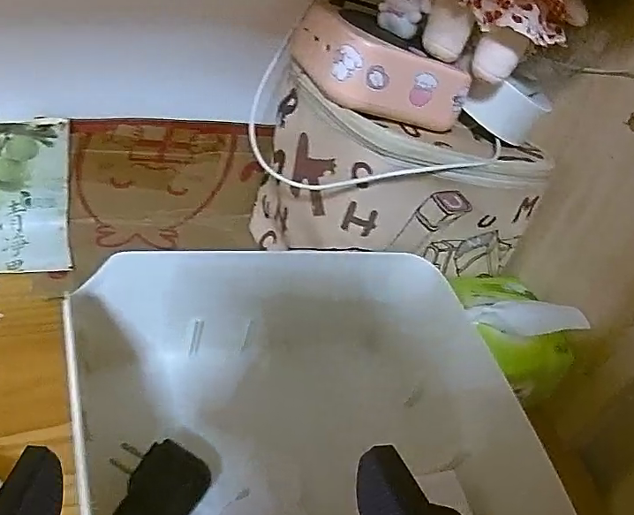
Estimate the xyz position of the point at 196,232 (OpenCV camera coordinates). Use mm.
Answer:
(-103, -22, 459)

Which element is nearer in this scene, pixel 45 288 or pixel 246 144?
pixel 45 288

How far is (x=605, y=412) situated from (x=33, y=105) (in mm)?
491

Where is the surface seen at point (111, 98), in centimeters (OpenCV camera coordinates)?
(-14.3, -11.9, 36.2)

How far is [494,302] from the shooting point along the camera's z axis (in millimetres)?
372

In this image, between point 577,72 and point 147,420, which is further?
point 577,72

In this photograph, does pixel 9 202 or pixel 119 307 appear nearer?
pixel 119 307

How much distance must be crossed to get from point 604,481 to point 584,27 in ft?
1.137

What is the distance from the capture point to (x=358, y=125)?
323mm

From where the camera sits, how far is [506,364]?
0.363 metres

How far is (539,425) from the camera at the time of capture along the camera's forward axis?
1.362 ft

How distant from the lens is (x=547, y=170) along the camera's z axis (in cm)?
38.4

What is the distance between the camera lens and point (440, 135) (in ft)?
1.221

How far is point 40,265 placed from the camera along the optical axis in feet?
1.217

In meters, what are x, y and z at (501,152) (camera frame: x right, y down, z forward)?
(0.140, -0.079, 0.386)

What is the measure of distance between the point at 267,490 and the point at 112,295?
5.84 inches

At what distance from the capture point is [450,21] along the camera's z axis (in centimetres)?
33.2

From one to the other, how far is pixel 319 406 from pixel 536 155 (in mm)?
252

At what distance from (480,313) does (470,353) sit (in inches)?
1.36

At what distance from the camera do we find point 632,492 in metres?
0.359

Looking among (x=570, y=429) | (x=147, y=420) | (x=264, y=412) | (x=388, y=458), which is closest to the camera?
(x=388, y=458)

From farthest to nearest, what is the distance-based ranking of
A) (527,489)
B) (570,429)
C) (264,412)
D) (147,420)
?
(570,429)
(264,412)
(147,420)
(527,489)

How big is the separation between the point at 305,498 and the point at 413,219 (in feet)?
0.630
